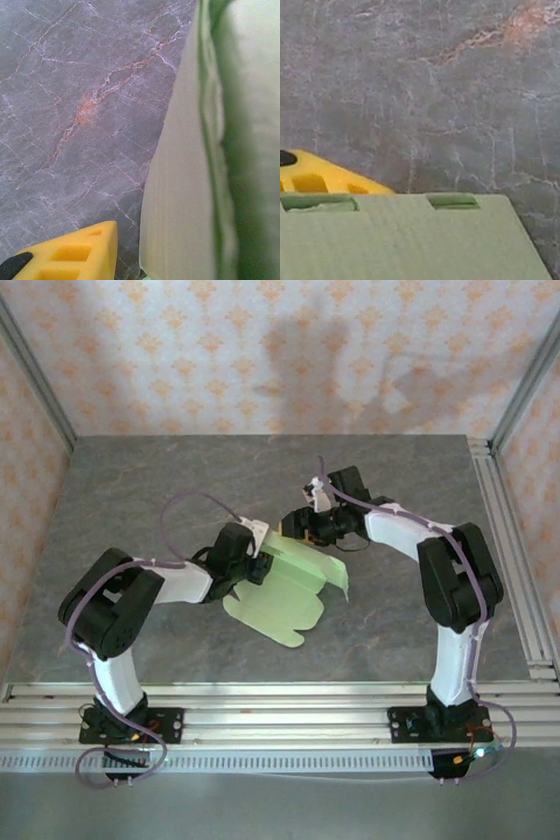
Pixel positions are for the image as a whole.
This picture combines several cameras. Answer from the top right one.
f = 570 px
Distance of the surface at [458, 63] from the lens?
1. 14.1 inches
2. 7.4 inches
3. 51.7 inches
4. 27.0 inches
2
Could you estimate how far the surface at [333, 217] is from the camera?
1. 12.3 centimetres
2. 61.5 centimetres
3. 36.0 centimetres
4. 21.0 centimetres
1
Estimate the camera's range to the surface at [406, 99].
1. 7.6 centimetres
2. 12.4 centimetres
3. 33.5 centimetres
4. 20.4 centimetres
4
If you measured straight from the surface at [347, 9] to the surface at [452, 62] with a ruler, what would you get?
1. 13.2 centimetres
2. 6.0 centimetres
2
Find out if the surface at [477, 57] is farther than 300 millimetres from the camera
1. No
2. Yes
1
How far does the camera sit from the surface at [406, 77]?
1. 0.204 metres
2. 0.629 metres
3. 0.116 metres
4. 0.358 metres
1
